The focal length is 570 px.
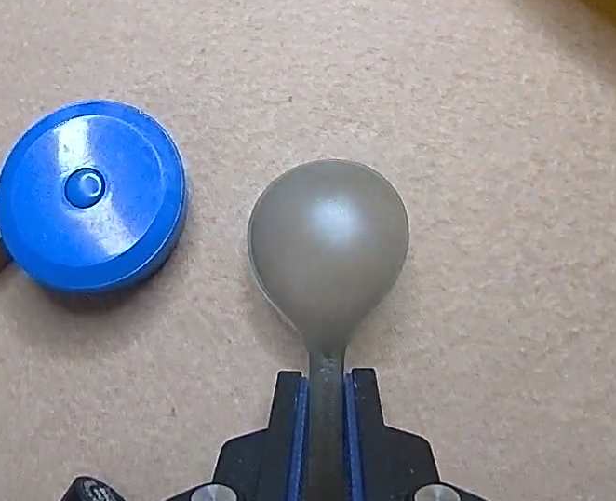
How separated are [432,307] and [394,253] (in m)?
0.018

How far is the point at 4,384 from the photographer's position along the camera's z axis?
0.141 meters

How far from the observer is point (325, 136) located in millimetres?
146

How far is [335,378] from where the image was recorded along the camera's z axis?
127mm

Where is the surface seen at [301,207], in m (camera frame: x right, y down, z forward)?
(-0.001, -0.010, 0.128)

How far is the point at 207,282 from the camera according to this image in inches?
5.56

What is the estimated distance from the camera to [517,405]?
4.98 inches

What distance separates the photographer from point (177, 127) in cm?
15.1

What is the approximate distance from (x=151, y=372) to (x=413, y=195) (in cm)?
7.9

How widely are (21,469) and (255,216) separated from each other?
9.5cm

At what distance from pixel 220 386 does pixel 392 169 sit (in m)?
0.068

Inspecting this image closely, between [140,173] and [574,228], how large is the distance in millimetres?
109

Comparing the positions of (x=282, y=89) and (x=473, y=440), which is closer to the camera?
(x=473, y=440)

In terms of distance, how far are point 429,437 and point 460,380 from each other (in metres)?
0.015

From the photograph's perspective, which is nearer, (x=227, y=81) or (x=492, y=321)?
(x=492, y=321)

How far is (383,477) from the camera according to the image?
0.079m

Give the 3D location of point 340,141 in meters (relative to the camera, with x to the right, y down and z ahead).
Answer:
(0.008, -0.028, 0.145)

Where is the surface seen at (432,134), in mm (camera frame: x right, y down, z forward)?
(32, -30, 143)

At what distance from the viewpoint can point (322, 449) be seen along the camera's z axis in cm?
12.0

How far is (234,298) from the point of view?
0.139m
